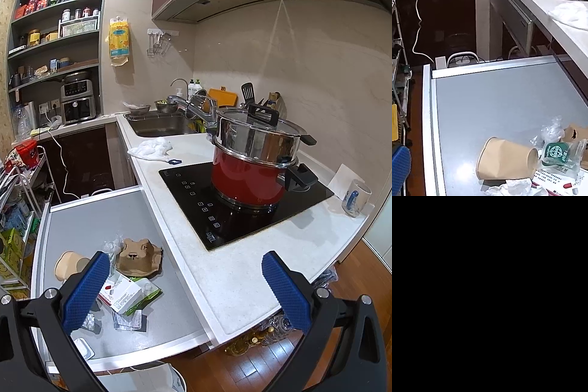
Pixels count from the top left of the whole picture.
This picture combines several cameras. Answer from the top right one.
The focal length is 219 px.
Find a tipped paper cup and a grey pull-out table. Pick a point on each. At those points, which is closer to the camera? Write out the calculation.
Tipped paper cup: at (506, 160), depth ≈ 34.0 cm
Grey pull-out table: at (488, 98), depth ≈ 51.6 cm
Compare the depths: 34.0 < 51.6
Answer: tipped paper cup
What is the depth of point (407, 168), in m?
0.10
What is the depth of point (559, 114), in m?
0.48
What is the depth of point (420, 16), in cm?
131.5
